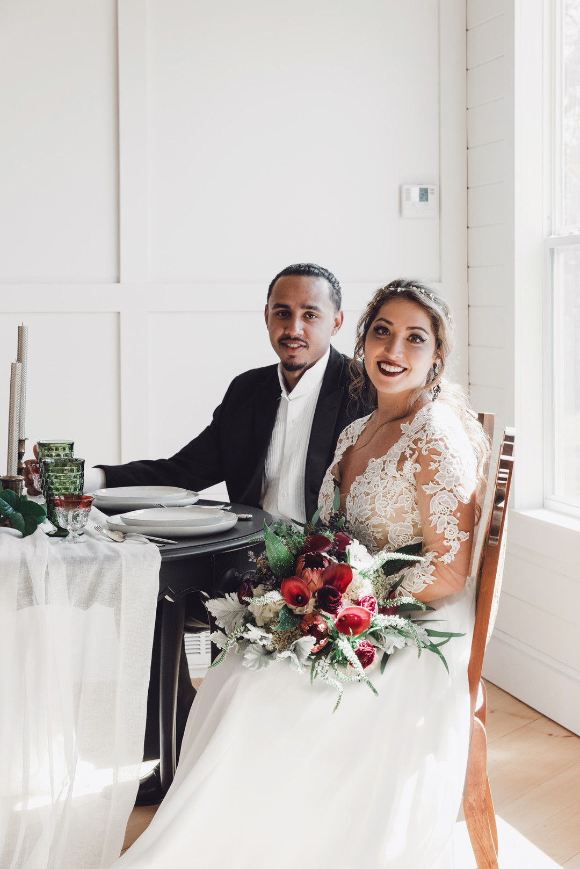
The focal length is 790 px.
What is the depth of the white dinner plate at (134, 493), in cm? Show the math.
Opposite edges: (92, 493), (187, 493)
True span ~ 25.2 cm
Span in the image = 187 - 92 = 95 px
Distance from the camera = focal length * true span / span in the image = 790 * 25.2 / 95 = 209.6 cm
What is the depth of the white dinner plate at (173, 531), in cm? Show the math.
Opposite edges: (108, 527), (236, 523)
True span ~ 28.3 cm
Span in the image = sqrt((236 - 108)**2 + (527 - 523)**2) = 128 px
Distance from the camera = focal length * true span / span in the image = 790 * 28.3 / 128 = 174.7 cm
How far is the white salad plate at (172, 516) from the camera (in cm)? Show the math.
Opposite edges: (121, 520), (223, 514)
True span ~ 23.7 cm
Span in the image = sqrt((223 - 121)**2 + (520 - 514)**2) = 102 px
Distance from the camera = focal length * true span / span in the image = 790 * 23.7 / 102 = 183.6 cm
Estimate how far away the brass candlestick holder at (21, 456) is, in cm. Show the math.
Opposite edges: (22, 437), (19, 475)
True span ~ 9.3 cm
Span in the image = sqrt((22 - 19)**2 + (475 - 437)**2) = 38 px
Distance from the camera = focal length * true span / span in the image = 790 * 9.3 / 38 = 193.3 cm
